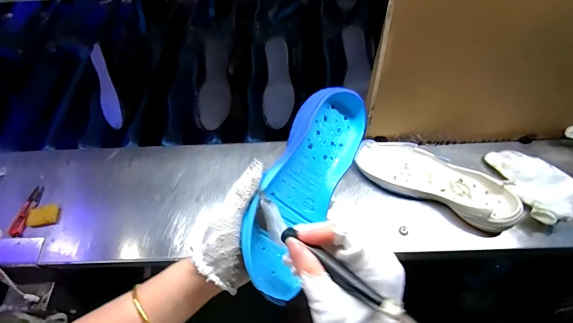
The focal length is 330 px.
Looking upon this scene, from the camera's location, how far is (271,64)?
798 millimetres

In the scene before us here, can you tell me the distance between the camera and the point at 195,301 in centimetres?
33.9

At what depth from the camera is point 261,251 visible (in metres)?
0.33

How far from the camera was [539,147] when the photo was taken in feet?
2.23

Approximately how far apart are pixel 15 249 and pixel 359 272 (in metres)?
0.64

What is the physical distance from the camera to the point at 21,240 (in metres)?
0.60

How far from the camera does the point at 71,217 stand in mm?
630

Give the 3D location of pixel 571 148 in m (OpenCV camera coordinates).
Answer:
(0.587, -0.026, 0.688)

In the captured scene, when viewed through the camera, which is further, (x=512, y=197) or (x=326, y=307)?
(x=512, y=197)

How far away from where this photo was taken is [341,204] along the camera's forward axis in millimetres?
628

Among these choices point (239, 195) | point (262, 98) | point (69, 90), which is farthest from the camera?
point (69, 90)

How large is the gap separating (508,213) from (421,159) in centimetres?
16.5

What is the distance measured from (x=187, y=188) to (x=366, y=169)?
0.35m

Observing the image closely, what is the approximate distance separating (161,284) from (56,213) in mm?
426

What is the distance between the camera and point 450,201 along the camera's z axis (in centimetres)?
58.6

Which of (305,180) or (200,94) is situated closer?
(305,180)

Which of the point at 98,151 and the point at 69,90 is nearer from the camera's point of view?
the point at 98,151

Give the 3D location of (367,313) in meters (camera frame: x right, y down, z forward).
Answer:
(0.058, 0.109, 0.239)

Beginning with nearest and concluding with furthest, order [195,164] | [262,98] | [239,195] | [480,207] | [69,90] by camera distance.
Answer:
[239,195] → [480,207] → [195,164] → [262,98] → [69,90]

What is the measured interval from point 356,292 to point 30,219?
645 mm

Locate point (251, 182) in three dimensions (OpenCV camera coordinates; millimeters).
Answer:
(-35, 21, 334)

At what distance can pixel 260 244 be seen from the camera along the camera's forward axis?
0.33 m

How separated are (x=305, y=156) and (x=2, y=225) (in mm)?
630
